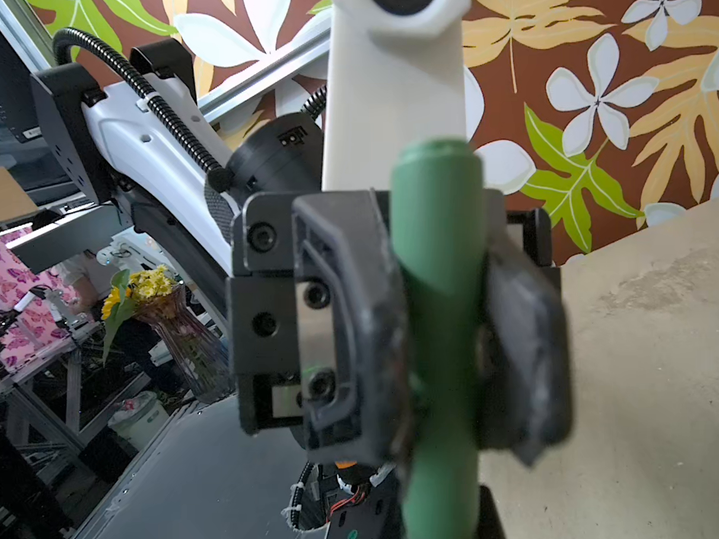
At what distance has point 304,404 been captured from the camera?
107mm

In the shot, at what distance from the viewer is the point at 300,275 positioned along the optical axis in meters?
0.10

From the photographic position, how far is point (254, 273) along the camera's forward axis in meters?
0.12

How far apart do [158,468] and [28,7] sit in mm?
650

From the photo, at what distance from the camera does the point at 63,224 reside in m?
0.88

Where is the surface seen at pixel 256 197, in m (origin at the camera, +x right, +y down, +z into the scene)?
(-0.026, -0.017, 0.114)

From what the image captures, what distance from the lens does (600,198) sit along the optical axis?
565 mm

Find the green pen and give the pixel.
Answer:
(435, 210)

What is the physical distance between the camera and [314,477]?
1.525ft

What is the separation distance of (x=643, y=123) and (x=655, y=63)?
0.07 m

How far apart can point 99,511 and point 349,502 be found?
0.54 m

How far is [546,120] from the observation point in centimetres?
54.3

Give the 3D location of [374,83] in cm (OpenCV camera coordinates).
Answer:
(0.6, -5.2, 12.3)

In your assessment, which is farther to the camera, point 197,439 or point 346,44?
point 197,439

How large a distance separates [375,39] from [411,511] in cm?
11.2

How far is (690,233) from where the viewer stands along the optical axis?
0.46 m

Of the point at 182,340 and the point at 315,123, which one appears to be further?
the point at 182,340

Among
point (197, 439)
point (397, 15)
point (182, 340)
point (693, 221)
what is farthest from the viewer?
point (182, 340)
